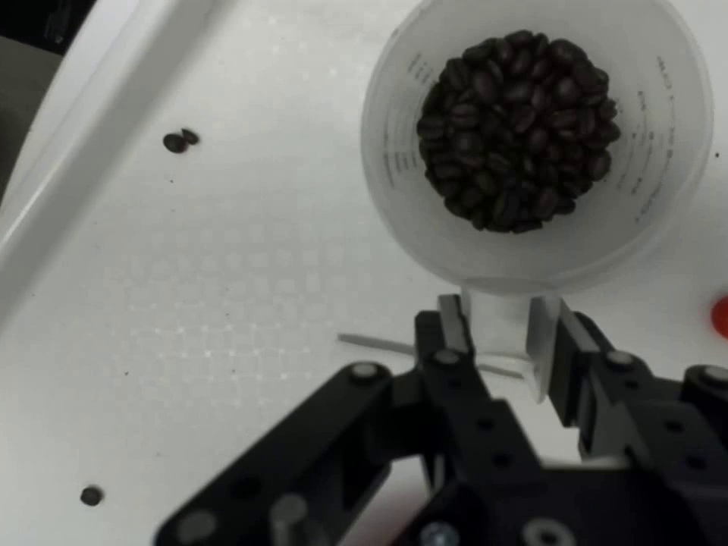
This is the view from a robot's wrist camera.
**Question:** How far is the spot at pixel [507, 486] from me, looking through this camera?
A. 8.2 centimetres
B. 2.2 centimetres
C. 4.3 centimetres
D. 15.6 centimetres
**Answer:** A. 8.2 centimetres

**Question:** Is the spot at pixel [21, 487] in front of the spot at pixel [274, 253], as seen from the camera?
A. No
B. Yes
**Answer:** A. No

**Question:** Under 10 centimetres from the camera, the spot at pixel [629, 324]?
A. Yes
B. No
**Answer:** B. No

